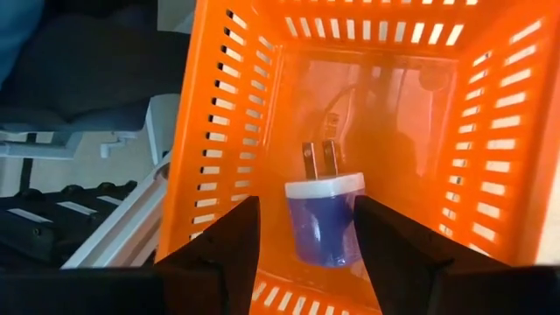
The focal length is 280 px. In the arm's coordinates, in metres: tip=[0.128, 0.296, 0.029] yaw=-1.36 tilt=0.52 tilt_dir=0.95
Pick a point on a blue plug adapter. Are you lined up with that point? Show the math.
Blue plug adapter: at (323, 218)
Where the gripper would land: (323, 202)
Gap right in the image ≈ 0.000 m
Gap up in the image ≈ -0.007 m
Image right, in the arm's axes = (cos(yaw), sin(yaw)) = (cos(-1.36), sin(-1.36)) = (0.209, -0.978)
Image up, in the arm's axes = (-sin(yaw), cos(yaw)) = (0.978, 0.209)
Move = gap right × image right + gap up × image up = 0.000 × (0.209, -0.978) + (-0.007) × (0.978, 0.209) = (-0.007, -0.001) m
Goal = tip + move = (0.128, 0.296) + (-0.007, -0.001) = (0.121, 0.295) m
Distance to move = √((-0.007)² + (-0.001)²) = 0.007 m
Lined up (within 0.02 m)? 0.007 < 0.02, so yes
